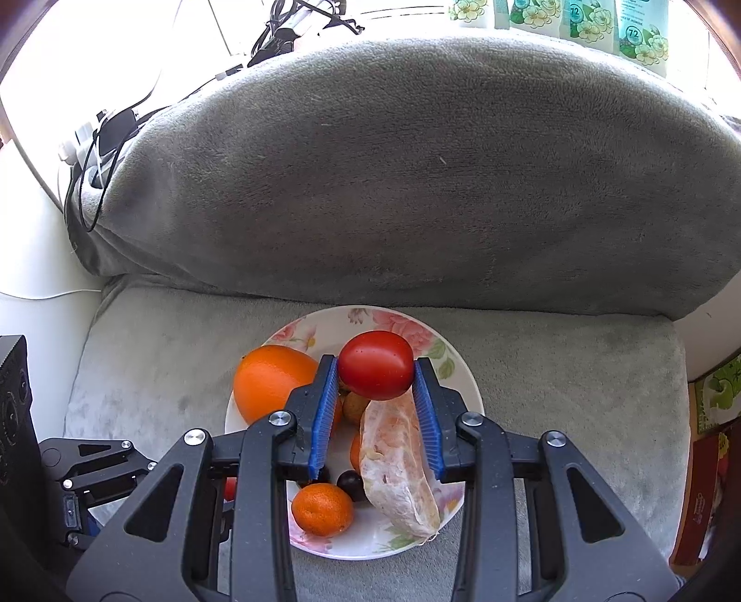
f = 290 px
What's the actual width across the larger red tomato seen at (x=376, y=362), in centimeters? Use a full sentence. Measured across, the larger red tomato seen at (x=376, y=362) comes to 3.1 centimeters.
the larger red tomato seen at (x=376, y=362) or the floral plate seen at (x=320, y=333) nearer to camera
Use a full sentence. Of the larger red tomato seen at (x=376, y=362) and the floral plate seen at (x=320, y=333), the lower depth value goes to the larger red tomato.
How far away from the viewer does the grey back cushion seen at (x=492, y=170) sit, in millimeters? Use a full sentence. The grey back cushion seen at (x=492, y=170) sits 114 millimeters from the camera.
